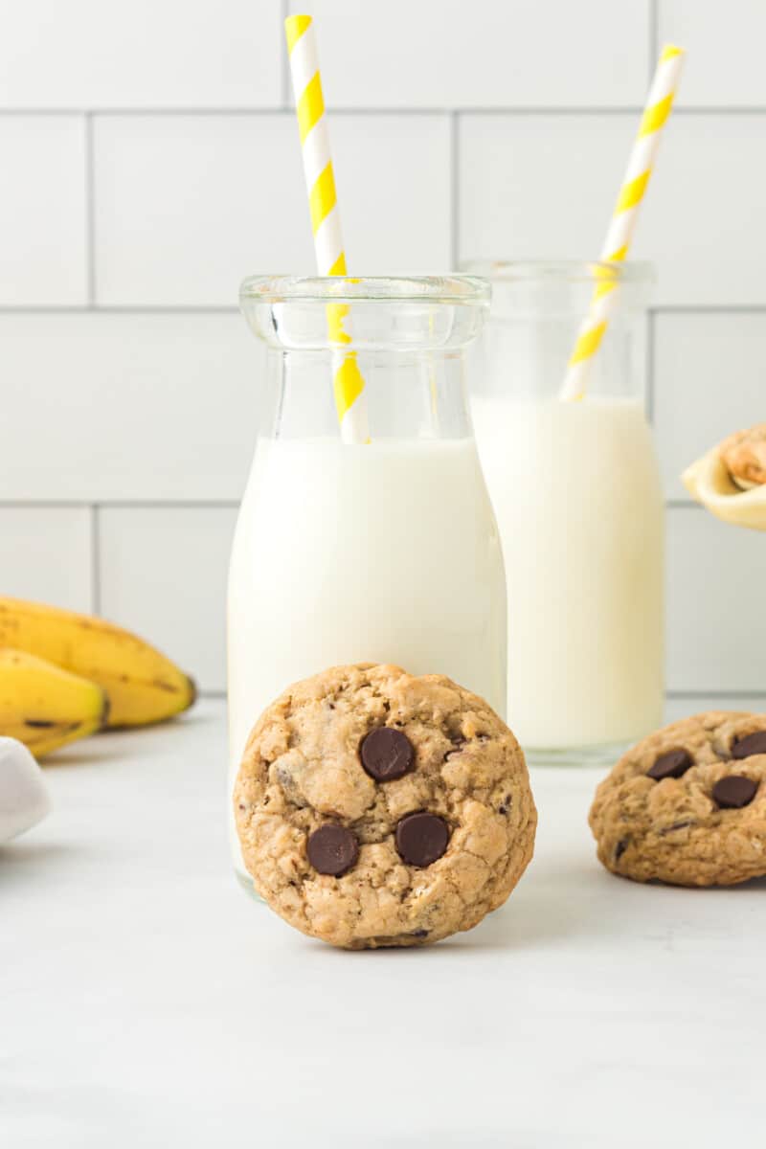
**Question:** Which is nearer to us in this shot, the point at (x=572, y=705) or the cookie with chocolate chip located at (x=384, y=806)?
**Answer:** The cookie with chocolate chip located at (x=384, y=806).

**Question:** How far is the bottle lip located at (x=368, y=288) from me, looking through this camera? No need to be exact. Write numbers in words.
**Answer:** Fifty centimetres.

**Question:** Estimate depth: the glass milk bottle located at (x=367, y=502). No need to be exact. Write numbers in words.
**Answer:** Fifty-one centimetres.

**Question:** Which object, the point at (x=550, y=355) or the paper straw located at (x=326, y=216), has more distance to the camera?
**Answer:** The point at (x=550, y=355).

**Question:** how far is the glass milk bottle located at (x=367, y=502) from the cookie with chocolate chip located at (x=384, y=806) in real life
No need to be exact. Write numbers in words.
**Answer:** Seven centimetres.

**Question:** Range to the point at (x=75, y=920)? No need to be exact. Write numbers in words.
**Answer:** Fifty-one centimetres.

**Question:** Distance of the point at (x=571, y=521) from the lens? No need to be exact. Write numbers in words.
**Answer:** Sixty-six centimetres.

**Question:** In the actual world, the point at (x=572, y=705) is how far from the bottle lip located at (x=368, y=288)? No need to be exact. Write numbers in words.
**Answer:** Twenty centimetres.

